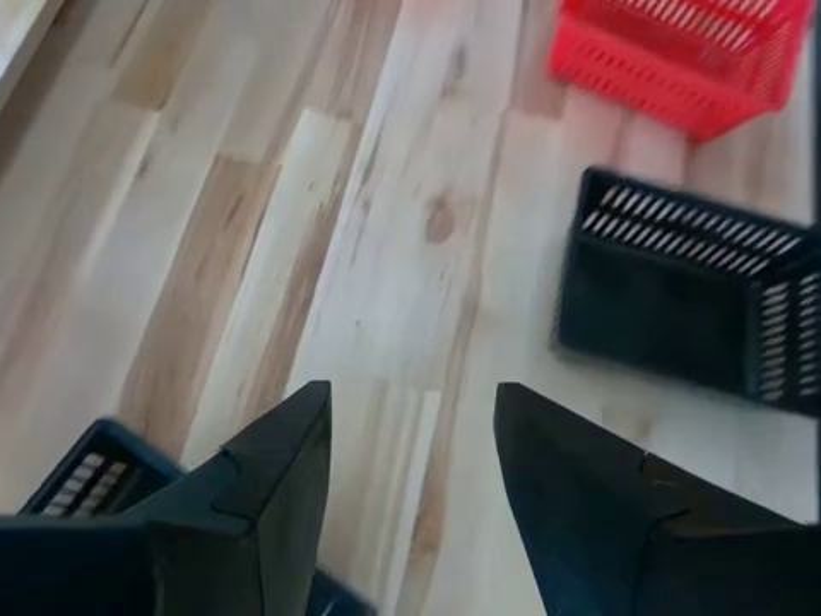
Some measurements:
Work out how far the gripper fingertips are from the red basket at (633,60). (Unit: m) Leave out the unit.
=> 0.342
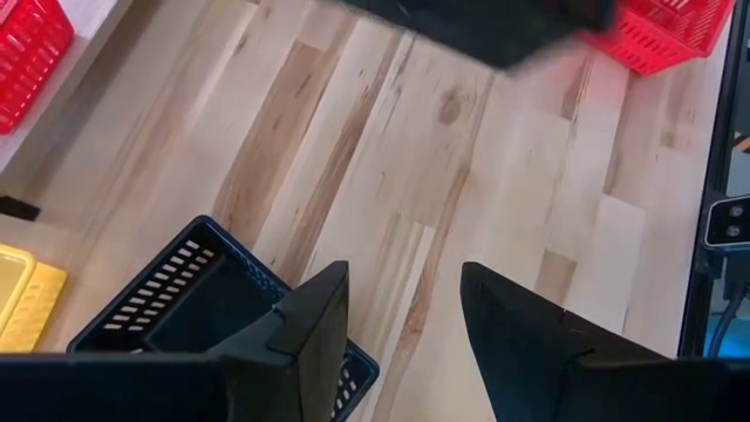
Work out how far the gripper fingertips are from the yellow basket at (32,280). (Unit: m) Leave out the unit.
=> 0.260
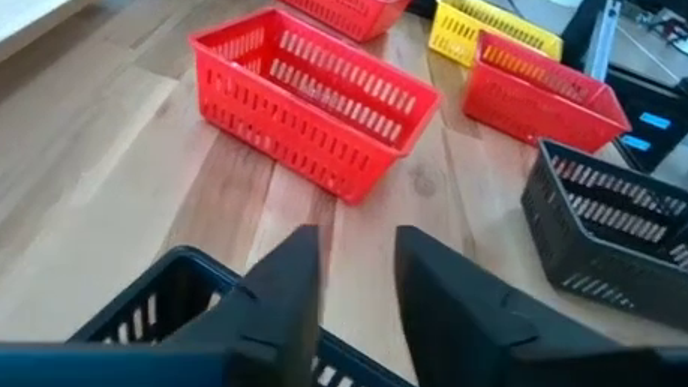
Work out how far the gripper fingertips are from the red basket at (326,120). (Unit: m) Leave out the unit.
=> 0.183
